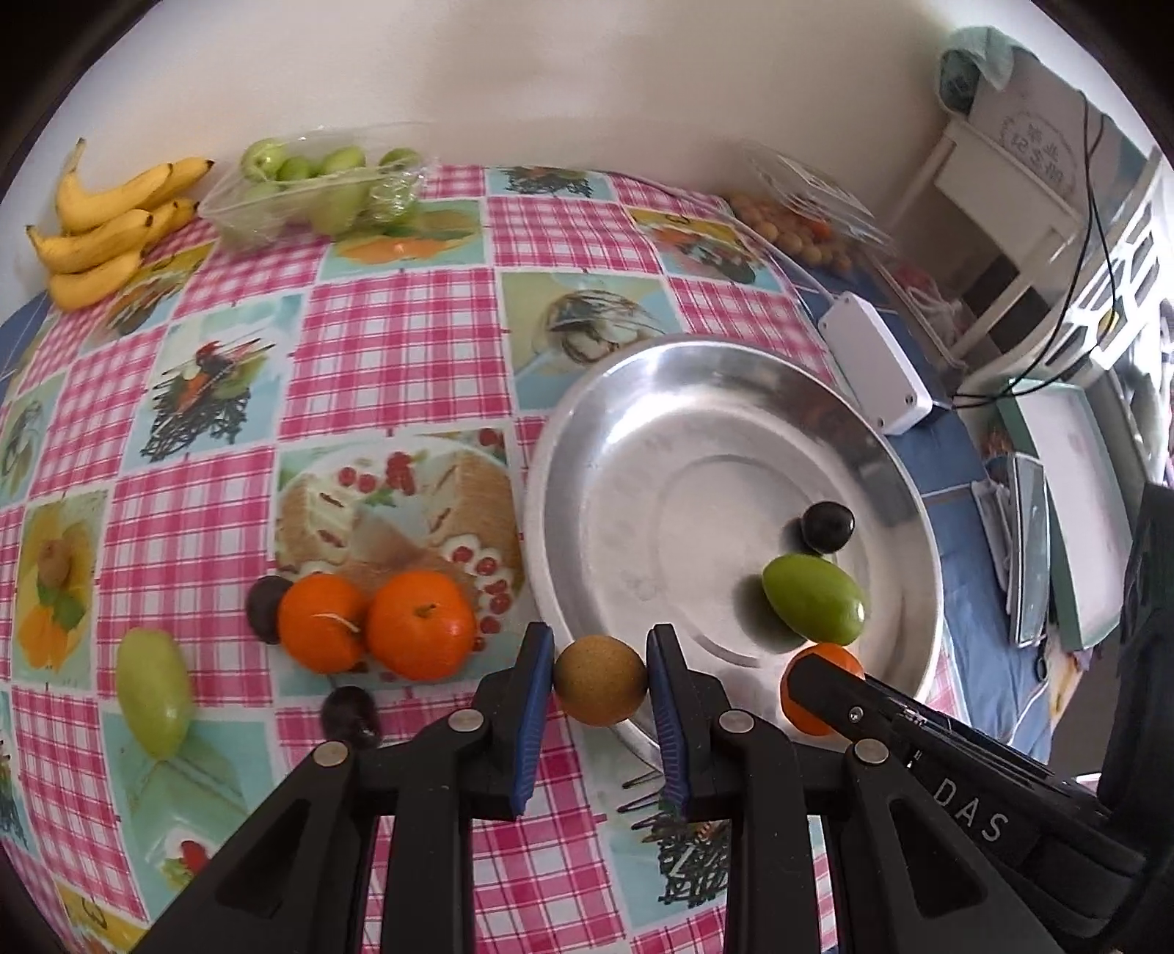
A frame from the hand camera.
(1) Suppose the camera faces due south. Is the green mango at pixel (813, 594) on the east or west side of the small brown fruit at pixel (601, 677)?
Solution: west
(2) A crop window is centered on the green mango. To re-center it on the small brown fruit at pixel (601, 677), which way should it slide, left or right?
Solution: left
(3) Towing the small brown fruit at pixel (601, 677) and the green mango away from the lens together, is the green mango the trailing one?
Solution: no
